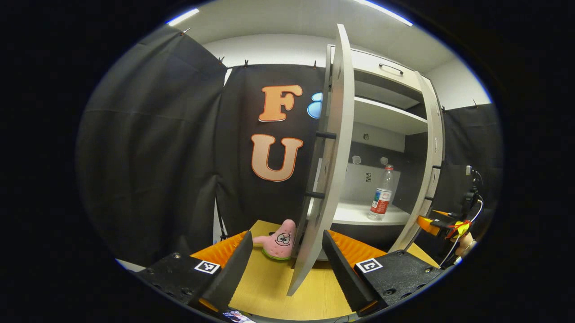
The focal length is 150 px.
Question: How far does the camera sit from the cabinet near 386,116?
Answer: about 45.2 centimeters

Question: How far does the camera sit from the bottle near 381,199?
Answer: about 39.6 centimeters

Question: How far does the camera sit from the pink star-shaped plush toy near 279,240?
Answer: about 50.7 centimeters

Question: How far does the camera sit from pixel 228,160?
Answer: about 86.5 centimeters

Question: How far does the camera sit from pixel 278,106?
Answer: about 84.8 centimeters

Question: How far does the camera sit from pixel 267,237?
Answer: about 53.6 centimeters

